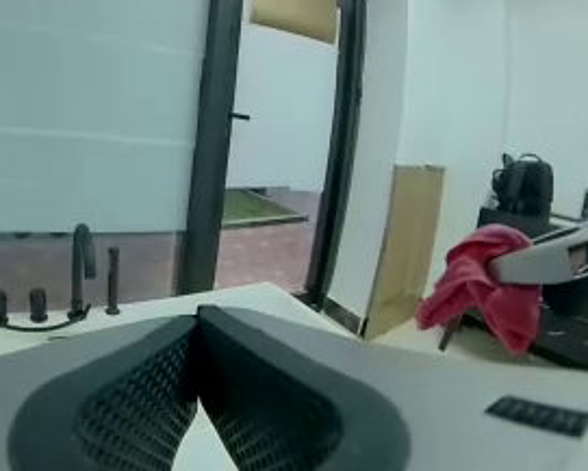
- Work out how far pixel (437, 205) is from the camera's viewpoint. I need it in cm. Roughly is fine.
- I'd estimate 204cm.
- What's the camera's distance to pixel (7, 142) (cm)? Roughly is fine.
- Close to 75cm.
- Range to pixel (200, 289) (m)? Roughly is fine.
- 1.48m.
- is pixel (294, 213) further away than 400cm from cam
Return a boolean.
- false
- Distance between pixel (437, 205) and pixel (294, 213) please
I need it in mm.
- I get 919mm.
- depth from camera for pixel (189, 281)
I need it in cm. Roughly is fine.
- Estimated at 143cm.
